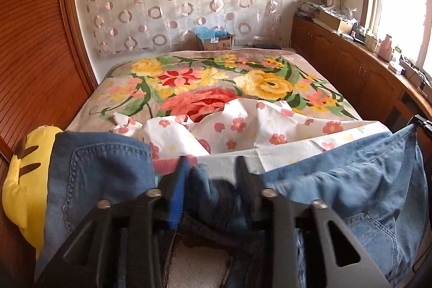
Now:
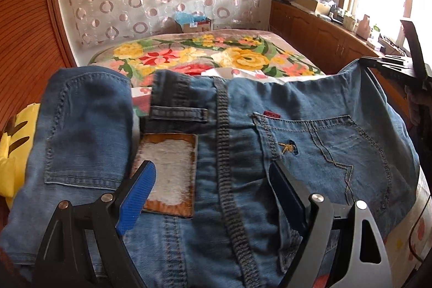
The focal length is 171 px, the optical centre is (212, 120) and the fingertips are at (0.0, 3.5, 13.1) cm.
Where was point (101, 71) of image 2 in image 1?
[115, 140]
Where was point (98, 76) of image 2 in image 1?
[113, 149]
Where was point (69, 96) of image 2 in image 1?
[81, 168]
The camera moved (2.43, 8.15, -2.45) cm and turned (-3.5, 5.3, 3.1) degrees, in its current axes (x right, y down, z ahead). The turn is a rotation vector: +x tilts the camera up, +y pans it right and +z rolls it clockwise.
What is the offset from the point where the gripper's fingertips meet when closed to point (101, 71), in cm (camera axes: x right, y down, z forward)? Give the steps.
Match in image 1: (115, 140)
Lens distortion: too large to triangulate
Depth by eye ≈ 17.7 cm
Right of the camera ≈ -14.2 cm
Down from the camera ≈ -6.4 cm
From the fingertips = (right, down, depth) - fingertips = (-14.2, -6.4, 17.7) - (0.0, 3.5, 13.1) = (-14.2, -9.9, 4.6) cm
Between the fingers? no
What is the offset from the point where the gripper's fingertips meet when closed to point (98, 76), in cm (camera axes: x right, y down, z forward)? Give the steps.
Match in image 1: (113, 149)
Lens distortion: too large to triangulate
Depth by eye ≈ 17.2 cm
Right of the camera ≈ -14.2 cm
Down from the camera ≈ -5.6 cm
From the fingertips = (right, down, depth) - fingertips = (-14.2, -5.6, 17.2) - (0.0, 3.5, 13.1) = (-14.2, -9.1, 4.1) cm
Between the fingers? no
